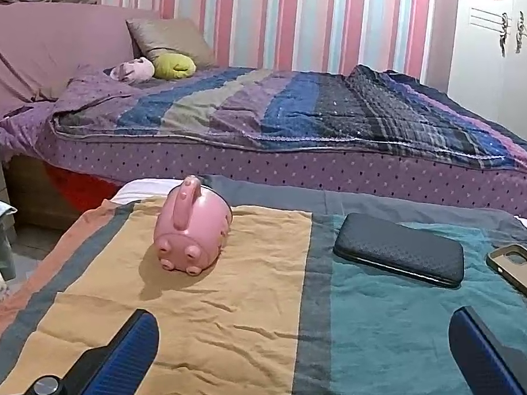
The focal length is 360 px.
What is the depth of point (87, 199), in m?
1.071
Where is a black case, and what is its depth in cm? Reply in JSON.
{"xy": [400, 250], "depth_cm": 39.5}
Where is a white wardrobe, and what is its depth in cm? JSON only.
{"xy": [520, 38], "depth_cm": 187.8}
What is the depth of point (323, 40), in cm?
260.0
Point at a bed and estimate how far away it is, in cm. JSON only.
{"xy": [302, 130], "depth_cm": 97.7}
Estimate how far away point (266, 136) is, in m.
0.956
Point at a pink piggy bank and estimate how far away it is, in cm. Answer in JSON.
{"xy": [193, 227], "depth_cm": 33.1}
